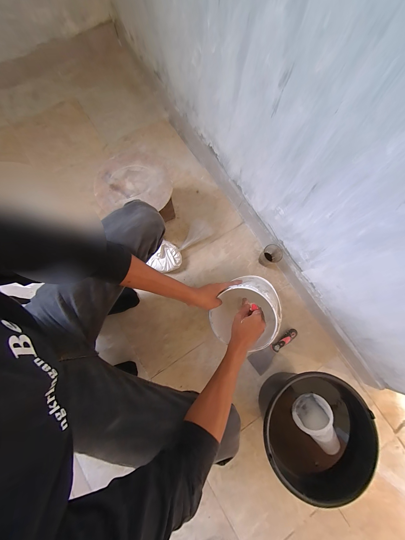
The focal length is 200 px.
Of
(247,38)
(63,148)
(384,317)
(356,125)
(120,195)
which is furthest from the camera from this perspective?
(63,148)

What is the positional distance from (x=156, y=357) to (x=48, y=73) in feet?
4.169

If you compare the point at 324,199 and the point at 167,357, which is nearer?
the point at 324,199

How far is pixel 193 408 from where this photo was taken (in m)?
0.390

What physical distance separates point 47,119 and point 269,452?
1.432 metres

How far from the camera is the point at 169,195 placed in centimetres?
61.6

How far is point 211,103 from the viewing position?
0.615 m

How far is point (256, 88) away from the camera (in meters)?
0.455

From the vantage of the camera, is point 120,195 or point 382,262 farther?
point 120,195

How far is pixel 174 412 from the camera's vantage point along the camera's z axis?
41.3cm

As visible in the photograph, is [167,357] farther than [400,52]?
Yes

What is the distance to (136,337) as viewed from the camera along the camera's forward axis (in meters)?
0.692

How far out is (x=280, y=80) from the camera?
0.394 metres

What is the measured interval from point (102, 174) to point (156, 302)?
454mm

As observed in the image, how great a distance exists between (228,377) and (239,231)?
0.524 metres

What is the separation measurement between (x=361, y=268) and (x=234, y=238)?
0.411 m

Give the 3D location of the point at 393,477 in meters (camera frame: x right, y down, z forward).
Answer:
(0.597, 0.649, 0.619)

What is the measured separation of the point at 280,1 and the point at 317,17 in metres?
0.079

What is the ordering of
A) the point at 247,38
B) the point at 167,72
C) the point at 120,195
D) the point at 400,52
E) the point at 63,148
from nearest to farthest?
the point at 400,52
the point at 247,38
the point at 120,195
the point at 167,72
the point at 63,148

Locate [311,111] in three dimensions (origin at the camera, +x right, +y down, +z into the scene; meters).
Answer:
(0.210, -0.305, 0.380)

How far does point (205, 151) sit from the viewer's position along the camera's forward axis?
802 millimetres

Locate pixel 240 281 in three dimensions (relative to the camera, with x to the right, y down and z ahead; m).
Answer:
(0.108, 0.032, 0.561)

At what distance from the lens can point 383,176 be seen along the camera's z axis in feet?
1.114
